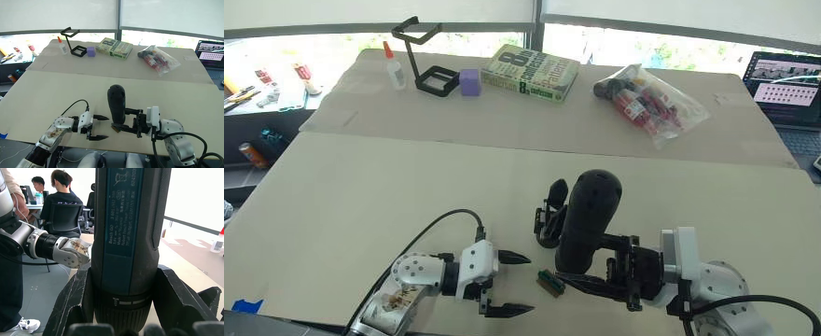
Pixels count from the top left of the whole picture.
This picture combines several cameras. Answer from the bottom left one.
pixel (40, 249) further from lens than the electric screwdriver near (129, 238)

yes

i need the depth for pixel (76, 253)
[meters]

Approximately 0.275 m.

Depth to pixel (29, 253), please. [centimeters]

About 28.9 cm from the camera.

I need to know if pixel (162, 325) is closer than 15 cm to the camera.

yes

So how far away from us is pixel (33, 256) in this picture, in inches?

Estimated at 11.6 in.

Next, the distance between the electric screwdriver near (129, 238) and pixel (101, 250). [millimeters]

They're about 16 mm apart.

